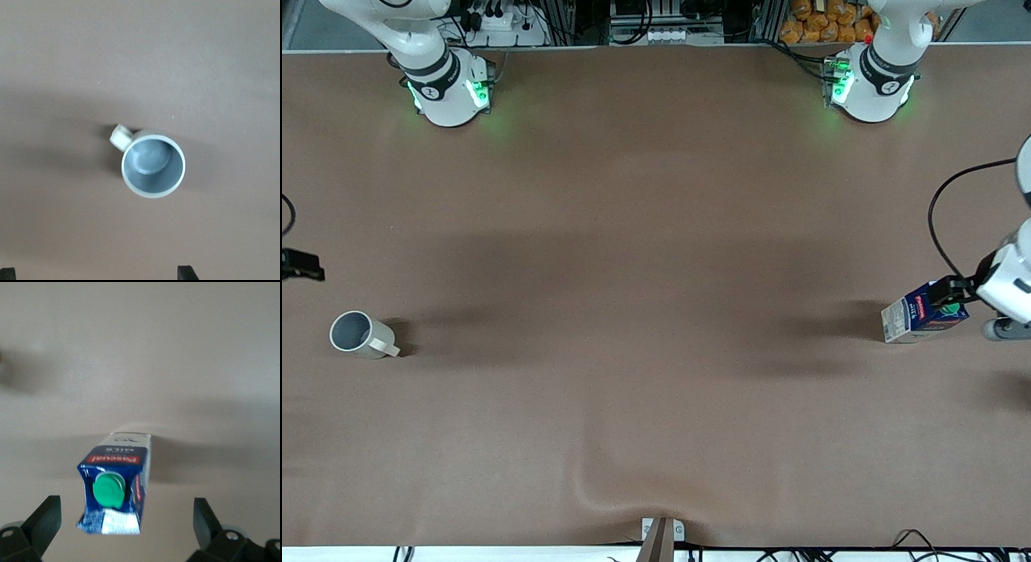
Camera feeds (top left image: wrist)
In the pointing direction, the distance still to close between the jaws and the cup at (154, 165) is 28 centimetres.
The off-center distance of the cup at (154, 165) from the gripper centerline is 7 centimetres right.
